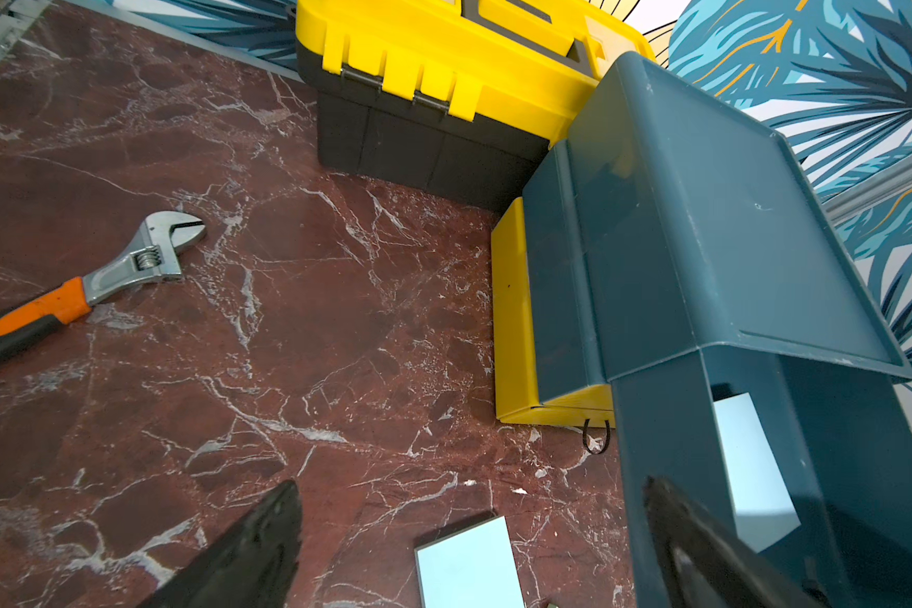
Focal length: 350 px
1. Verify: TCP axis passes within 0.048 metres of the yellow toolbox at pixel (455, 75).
nope
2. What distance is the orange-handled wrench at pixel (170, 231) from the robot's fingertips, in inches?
about 12.7 inches
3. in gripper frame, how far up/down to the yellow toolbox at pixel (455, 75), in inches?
up by 4.2 inches
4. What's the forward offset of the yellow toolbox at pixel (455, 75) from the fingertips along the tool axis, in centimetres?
about 25.7 centimetres
